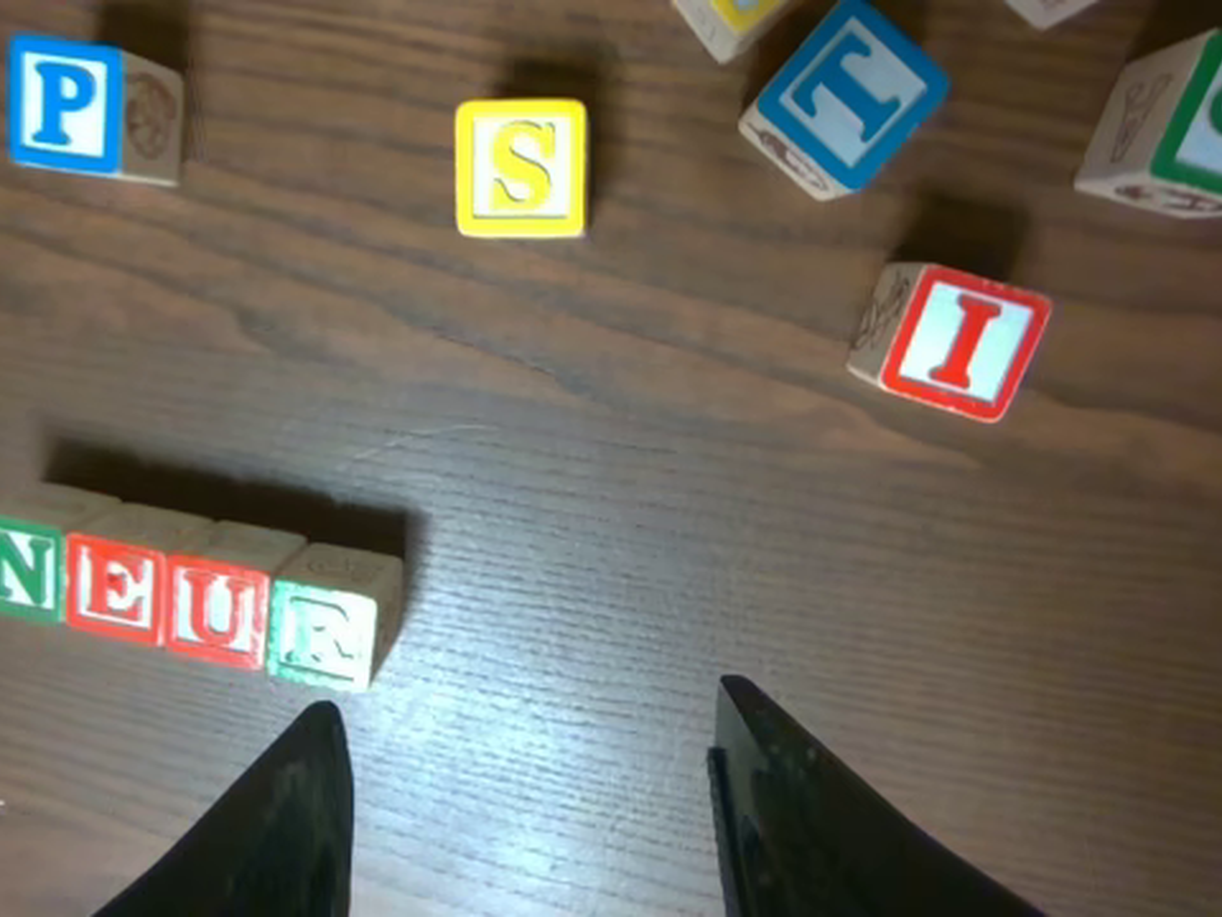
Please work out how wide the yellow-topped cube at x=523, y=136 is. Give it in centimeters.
2.9 centimeters
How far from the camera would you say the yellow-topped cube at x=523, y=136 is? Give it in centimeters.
18.8 centimeters
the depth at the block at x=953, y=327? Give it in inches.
7.3 inches
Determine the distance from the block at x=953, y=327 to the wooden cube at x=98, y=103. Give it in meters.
0.209 meters
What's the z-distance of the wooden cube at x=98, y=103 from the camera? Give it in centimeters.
20.0 centimeters
